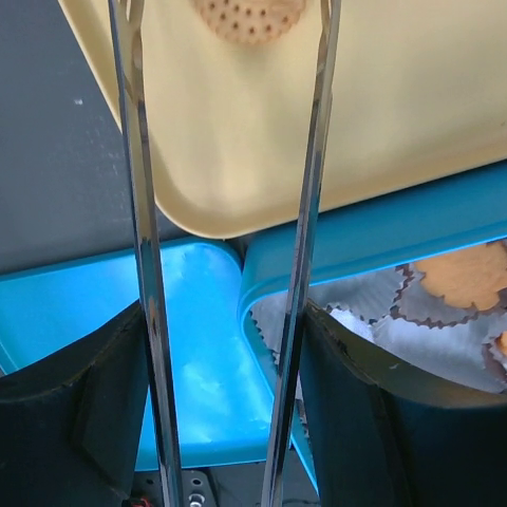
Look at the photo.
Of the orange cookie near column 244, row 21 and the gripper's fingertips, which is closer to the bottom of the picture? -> the gripper's fingertips
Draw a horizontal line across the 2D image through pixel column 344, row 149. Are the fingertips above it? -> no
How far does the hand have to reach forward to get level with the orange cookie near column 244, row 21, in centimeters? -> roughly 9.8 centimeters
